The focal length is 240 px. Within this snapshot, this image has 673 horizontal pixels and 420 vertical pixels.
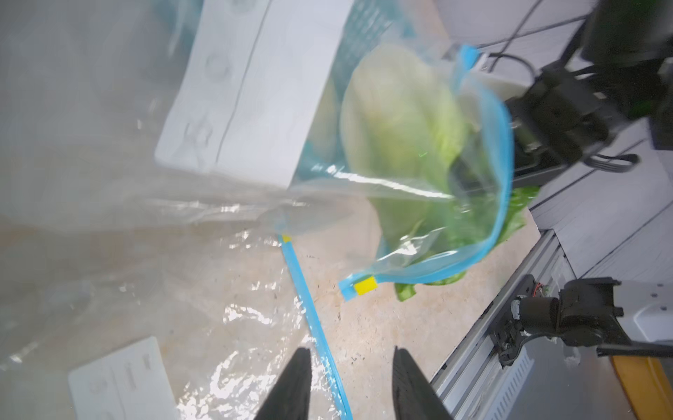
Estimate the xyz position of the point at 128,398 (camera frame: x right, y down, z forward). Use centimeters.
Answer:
(-16.6, 12.6, 18.0)

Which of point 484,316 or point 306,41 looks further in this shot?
point 484,316

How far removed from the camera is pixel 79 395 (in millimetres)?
168

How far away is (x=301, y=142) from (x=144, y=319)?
20.5 centimetres

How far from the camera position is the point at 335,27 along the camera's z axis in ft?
0.323

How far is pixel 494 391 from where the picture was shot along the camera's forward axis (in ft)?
1.237

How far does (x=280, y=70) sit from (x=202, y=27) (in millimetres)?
33

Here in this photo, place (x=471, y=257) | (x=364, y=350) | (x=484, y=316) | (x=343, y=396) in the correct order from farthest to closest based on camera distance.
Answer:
(x=484, y=316) > (x=364, y=350) > (x=343, y=396) > (x=471, y=257)

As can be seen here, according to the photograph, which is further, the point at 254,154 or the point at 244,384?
the point at 244,384

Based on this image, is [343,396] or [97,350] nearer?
[97,350]

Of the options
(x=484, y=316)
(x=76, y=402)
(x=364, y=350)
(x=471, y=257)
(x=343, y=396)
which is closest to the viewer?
(x=471, y=257)

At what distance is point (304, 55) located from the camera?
0.323 ft

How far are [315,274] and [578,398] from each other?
0.628 metres

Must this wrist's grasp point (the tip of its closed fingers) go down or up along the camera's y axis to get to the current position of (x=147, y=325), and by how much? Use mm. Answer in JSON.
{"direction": "down", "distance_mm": 29}

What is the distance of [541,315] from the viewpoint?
393 millimetres

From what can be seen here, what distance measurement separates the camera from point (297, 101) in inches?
3.98

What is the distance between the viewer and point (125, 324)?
0.188 m

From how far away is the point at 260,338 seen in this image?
0.764 ft

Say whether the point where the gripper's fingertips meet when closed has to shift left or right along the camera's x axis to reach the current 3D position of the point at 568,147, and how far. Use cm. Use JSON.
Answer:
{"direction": "right", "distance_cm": 15.2}

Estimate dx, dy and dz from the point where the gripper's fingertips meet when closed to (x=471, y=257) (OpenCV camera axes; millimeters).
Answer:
(68, -33, 32)

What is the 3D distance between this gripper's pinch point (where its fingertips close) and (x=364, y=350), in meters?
0.214

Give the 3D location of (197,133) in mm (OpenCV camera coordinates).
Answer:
(-60, -34, 96)

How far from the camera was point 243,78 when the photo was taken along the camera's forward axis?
0.097 m

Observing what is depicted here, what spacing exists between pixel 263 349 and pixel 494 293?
1.374 feet

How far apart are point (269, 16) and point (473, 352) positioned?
465mm

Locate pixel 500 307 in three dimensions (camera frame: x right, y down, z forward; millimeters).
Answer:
(287, 147, 435)

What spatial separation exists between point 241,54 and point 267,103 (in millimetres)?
20
